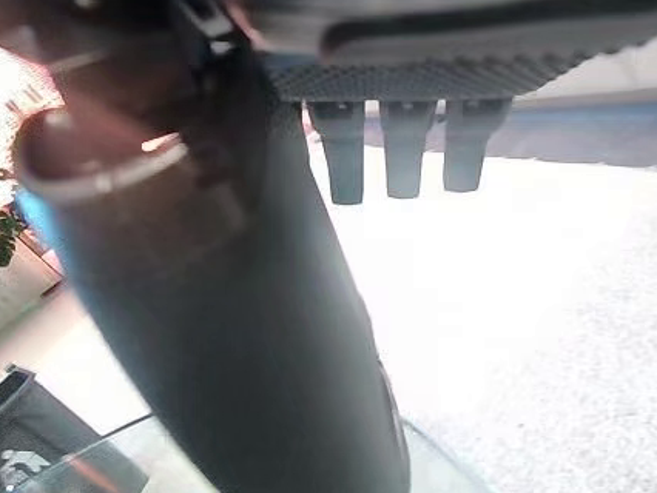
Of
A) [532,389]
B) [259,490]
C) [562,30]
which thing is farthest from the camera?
[532,389]

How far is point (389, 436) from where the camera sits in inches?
3.07

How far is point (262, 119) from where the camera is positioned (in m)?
0.056

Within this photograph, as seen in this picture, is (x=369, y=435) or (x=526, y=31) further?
(x=369, y=435)

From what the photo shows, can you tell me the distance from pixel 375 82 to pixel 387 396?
52mm

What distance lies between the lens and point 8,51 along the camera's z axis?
0.053 meters

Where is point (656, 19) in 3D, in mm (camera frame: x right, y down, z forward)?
(37, -26, 49)

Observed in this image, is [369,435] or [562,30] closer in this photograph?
[562,30]

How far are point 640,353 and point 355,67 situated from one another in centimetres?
59.4

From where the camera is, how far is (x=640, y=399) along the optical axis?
0.476 metres

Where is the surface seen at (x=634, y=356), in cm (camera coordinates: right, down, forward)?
(35.4, 12.7, 51.5)

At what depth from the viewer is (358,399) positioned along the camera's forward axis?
0.069 metres

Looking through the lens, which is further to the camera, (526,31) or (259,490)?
(259,490)

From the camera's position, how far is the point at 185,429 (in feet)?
0.208

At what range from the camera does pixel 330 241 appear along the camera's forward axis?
64 mm

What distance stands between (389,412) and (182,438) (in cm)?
3.3

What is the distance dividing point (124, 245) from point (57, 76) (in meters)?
0.020

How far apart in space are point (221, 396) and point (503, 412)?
0.603 m

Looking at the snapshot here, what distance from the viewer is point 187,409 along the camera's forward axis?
62 mm

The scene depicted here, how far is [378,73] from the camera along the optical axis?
0.220 ft

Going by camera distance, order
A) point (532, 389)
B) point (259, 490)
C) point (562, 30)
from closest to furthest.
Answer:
point (562, 30) < point (259, 490) < point (532, 389)

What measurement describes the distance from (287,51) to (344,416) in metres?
0.051

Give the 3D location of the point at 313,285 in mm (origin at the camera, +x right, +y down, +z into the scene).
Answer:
(-2, 5, 61)
